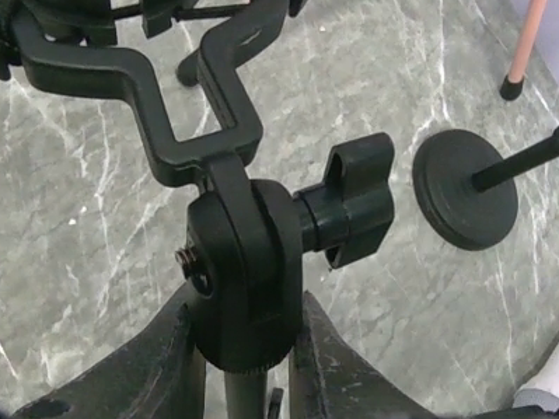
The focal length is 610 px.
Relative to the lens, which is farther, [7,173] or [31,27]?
[7,173]

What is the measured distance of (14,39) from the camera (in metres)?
0.107

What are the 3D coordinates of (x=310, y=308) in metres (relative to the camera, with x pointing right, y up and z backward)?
(0.006, -0.021, -0.124)

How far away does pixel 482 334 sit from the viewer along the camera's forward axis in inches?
19.71

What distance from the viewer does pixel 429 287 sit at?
1.608ft

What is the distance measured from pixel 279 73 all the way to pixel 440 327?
0.240 m

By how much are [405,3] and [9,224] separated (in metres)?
0.414

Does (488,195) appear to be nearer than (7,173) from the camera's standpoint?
No

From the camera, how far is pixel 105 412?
72mm

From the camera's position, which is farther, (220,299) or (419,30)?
(419,30)

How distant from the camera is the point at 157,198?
40.8cm

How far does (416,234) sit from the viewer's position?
1.642 feet

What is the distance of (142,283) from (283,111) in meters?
0.180

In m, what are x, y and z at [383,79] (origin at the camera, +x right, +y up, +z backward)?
(0.092, 0.115, -0.538)

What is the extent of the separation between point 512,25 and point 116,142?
0.459 m

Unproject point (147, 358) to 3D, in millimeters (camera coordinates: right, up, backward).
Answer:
(-21, -23, -95)

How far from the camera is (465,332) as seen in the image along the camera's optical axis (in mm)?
493

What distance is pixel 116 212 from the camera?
39.2 centimetres

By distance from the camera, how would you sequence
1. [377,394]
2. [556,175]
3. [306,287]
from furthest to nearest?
[556,175] → [306,287] → [377,394]

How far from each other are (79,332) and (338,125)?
261 millimetres

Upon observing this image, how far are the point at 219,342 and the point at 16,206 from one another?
285 millimetres

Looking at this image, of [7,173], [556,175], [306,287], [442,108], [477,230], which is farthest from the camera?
[556,175]

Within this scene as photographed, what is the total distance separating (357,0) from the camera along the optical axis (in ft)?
1.817
